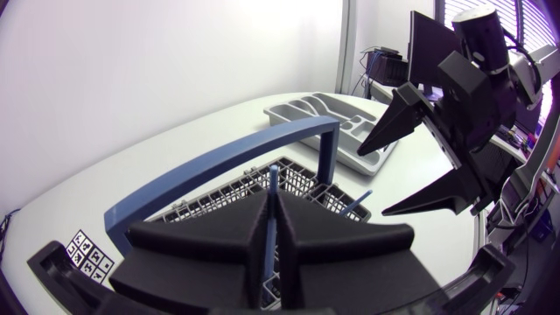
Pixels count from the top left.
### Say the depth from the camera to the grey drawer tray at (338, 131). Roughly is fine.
196 mm

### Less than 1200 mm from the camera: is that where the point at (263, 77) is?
yep

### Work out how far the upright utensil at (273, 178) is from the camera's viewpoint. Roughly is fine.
105 mm

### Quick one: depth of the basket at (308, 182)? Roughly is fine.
247 mm

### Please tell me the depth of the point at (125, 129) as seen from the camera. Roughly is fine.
500 mm

